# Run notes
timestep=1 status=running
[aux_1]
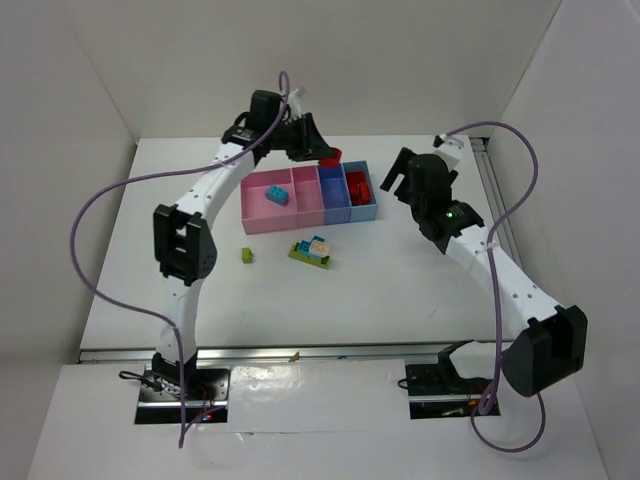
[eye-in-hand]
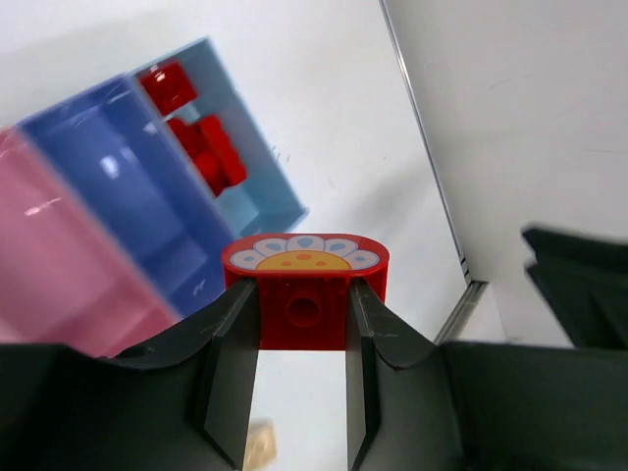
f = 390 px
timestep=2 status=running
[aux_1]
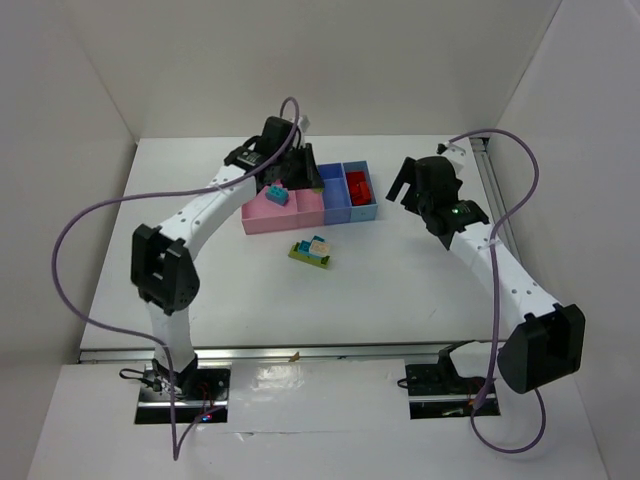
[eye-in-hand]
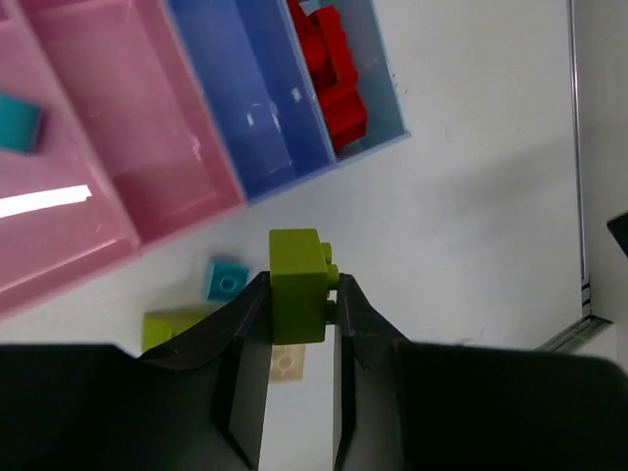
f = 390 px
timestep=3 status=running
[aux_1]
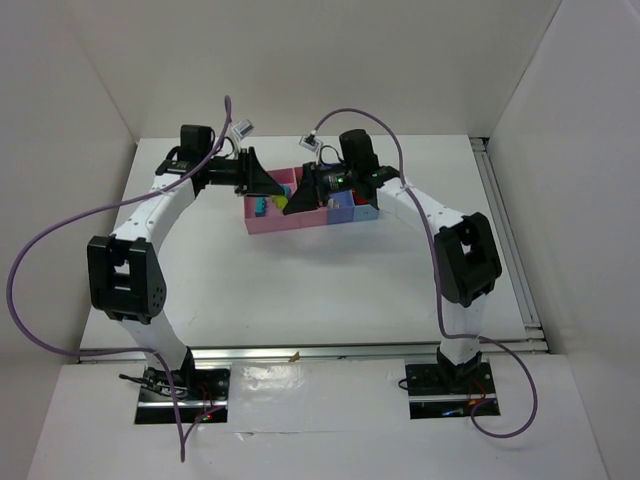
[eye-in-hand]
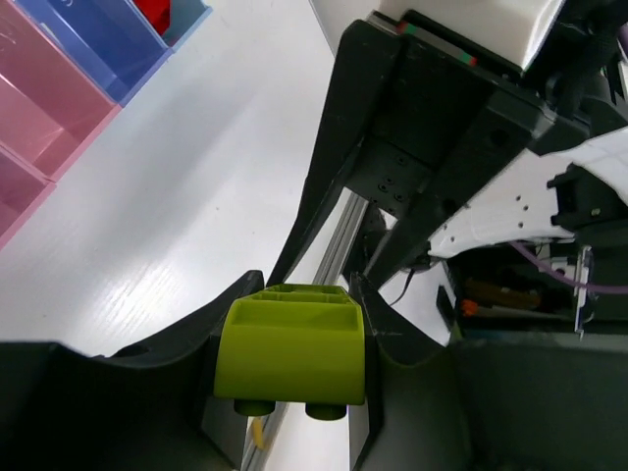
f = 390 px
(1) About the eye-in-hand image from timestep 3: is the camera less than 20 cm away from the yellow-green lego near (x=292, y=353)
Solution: Yes.
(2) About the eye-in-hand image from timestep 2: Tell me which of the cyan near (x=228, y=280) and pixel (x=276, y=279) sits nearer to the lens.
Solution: pixel (x=276, y=279)
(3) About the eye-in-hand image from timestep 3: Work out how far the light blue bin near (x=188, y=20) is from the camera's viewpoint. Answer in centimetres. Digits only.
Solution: 34.2
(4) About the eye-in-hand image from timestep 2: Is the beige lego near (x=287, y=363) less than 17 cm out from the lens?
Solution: No.
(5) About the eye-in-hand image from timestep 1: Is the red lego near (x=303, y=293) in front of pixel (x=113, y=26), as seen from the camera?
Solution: Yes.
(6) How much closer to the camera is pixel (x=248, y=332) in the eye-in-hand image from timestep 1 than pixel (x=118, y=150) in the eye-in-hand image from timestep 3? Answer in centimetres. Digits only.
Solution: 22.7
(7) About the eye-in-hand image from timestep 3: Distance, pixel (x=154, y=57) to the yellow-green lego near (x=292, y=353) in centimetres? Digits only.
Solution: 30.3
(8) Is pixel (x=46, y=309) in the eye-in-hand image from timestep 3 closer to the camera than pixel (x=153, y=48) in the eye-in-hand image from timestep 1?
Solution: Yes.
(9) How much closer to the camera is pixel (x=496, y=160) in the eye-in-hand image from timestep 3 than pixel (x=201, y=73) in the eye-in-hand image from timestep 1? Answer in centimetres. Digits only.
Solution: 17.3
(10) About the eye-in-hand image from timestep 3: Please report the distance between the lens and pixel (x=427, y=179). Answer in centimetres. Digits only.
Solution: 18.3
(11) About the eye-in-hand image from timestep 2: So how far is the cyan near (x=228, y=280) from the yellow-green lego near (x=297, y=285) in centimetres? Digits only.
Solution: 20.4
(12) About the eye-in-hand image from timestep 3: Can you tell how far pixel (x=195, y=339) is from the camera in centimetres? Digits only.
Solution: 8.3
